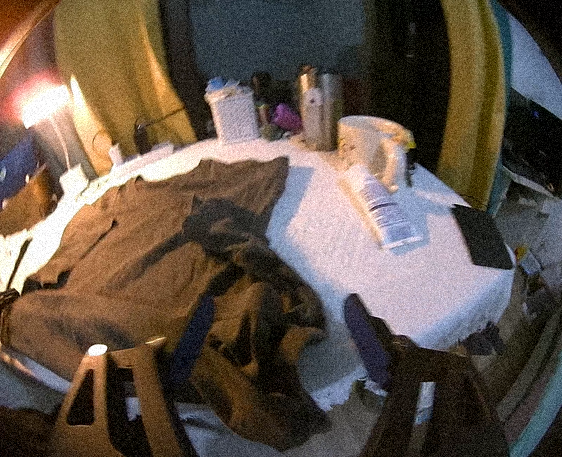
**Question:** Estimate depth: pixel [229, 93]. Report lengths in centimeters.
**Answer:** About 38.0 centimetres.

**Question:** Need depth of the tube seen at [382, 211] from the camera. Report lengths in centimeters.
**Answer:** About 20.6 centimetres.

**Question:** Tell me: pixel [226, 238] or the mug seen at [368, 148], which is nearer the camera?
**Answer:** Pixel [226, 238].

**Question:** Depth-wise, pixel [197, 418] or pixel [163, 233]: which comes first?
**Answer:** Pixel [197, 418].

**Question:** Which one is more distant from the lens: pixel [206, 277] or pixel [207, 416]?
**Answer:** Pixel [206, 277].

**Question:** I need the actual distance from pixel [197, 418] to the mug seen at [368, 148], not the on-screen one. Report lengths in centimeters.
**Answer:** About 32.7 centimetres.

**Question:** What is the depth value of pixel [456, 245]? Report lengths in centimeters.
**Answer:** About 18.4 centimetres.

